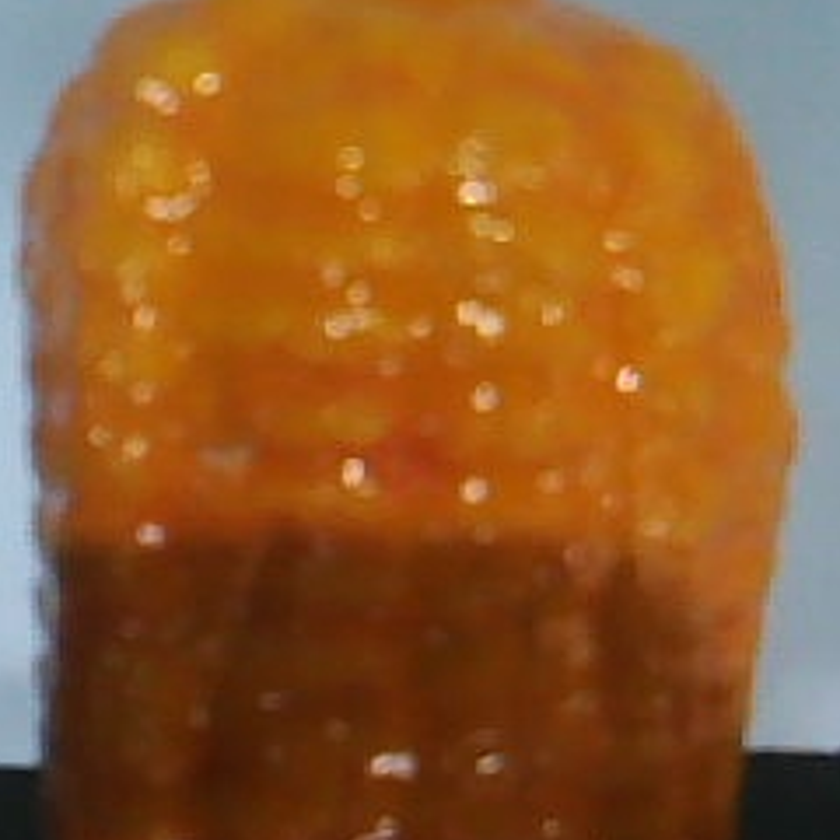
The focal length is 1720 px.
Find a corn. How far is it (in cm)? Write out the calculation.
Pixel: (407, 306)
Opposite edges: (51, 605), (768, 572)
Span in the image = sqrt((768 - 51)^2 + (605 - 572)^2) = 718 px
Physical span: about 3.9 cm
Depth = focal length * physical span / span in the image = 1720 * 3.9 / 718 = 9.3 cm
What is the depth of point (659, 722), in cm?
9.3
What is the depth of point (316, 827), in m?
0.089
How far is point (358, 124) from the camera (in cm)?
8.6
